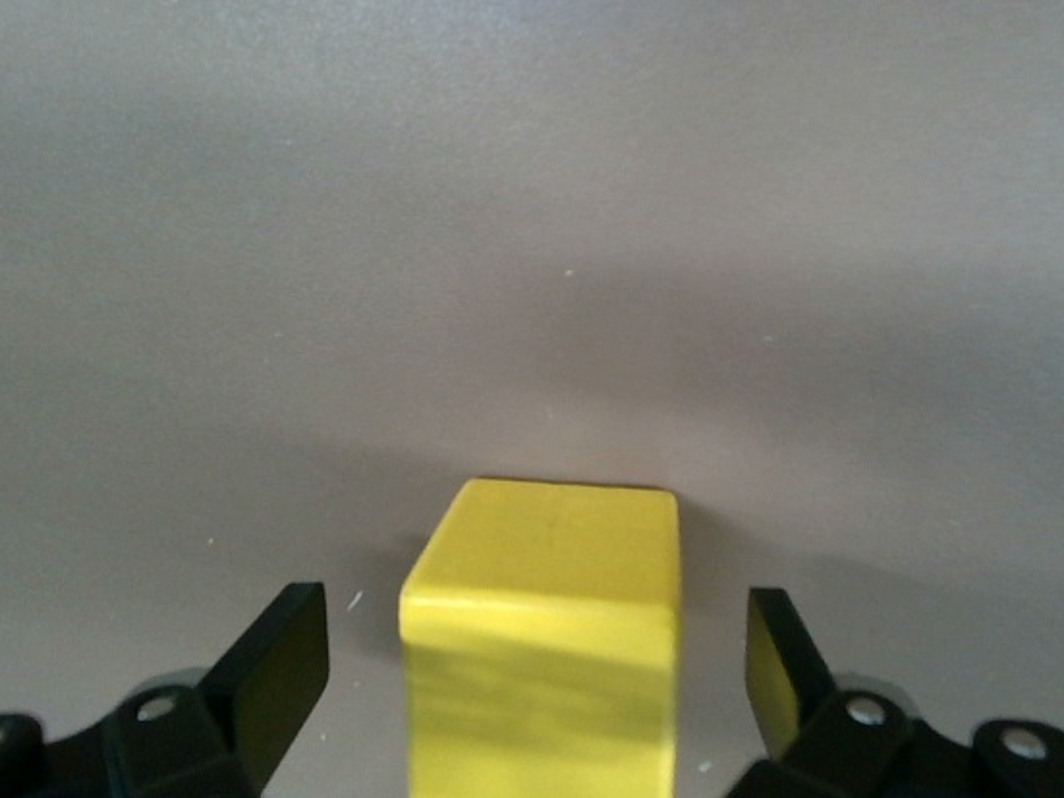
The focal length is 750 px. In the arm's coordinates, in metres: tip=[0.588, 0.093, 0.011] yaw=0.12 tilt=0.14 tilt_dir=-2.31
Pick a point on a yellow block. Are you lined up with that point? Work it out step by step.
Yellow block: pixel (541, 634)
Spot straight below the gripper: (544, 609)
Error right in the picture ≈ 0.005 m
Error up in the picture ≈ 0.016 m (measured in the arm's xy plane; from this camera angle, the point appears below the landing spot)
Picture right, in the arm's axes = (cos(yaw), sin(yaw)) = (cos(0.12), sin(0.12)) = (0.993, 0.120)
Picture up, in the arm's axes = (-sin(yaw), cos(yaw)) = (-0.120, 0.993)
Move = error right × picture right + error up × picture up = 0.005 × (0.993, 0.120) + 0.016 × (-0.120, 0.993) = (0.003, 0.016) m
Target = tip + move = (0.588, 0.093) + (0.003, 0.016) = (0.591, 0.109) m
Distance to move = √(0.003² + 0.016²) = 0.016 m
Lined up (within 0.02 m)? 0.016 < 0.02, so yes
